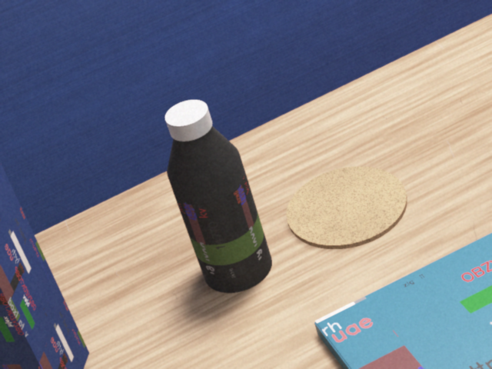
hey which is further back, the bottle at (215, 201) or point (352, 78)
point (352, 78)

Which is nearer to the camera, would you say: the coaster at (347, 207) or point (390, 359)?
point (390, 359)

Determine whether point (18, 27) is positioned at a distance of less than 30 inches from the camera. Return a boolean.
false

